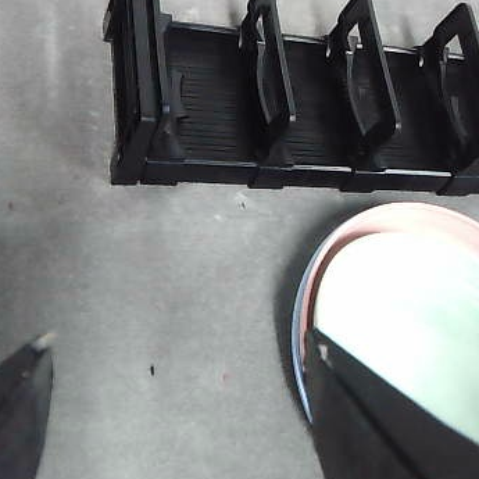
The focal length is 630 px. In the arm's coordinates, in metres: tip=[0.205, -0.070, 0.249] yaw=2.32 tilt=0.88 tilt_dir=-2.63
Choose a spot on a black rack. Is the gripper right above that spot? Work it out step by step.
Black rack: pixel (350, 110)
Spot straight below the gripper: (57, 467)
Error right in the image ≈ 0.175 m
Error up in the image ≈ 0.225 m
Image right, in the arm's axes = (cos(yaw), sin(yaw)) = (cos(2.32), sin(2.32)) = (-0.681, 0.732)
Image up, in the arm's axes = (-sin(yaw), cos(yaw)) = (-0.732, -0.681)
Move = error right × image right + error up × image up = 0.175 × (-0.681, 0.732) + 0.225 × (-0.732, -0.681) = (-0.284, -0.025) m
New position = tip + move = (0.205, -0.070) + (-0.284, -0.025) = (-0.079, -0.095) m
Distance to move = √((-0.284)² + (-0.025)²) = 0.285 m
Lined up (within 0.02 m)? 0.285 ≥ 0.02, so no
